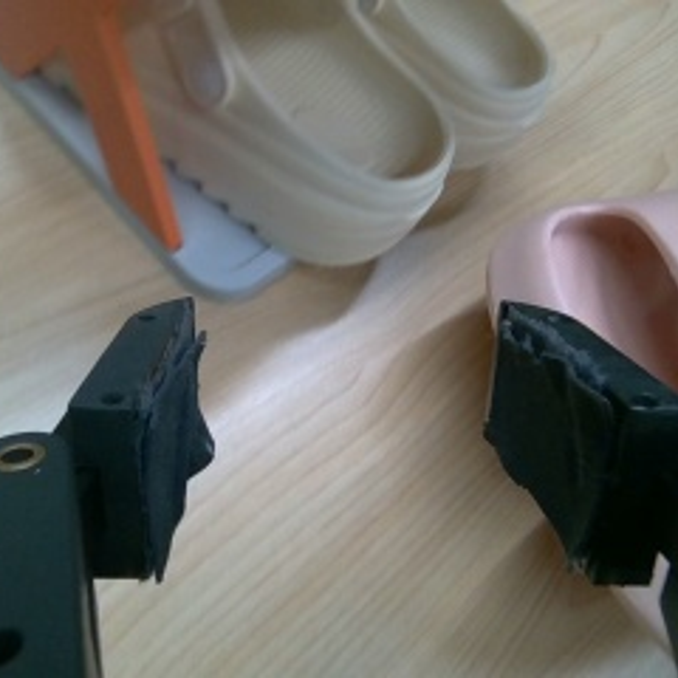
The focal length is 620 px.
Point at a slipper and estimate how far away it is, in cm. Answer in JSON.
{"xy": [278, 162], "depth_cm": 23.5}
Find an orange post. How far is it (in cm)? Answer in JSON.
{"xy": [29, 32], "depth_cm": 23.5}
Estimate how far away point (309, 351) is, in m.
0.267
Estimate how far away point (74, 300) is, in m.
0.246
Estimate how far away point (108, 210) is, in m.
0.269
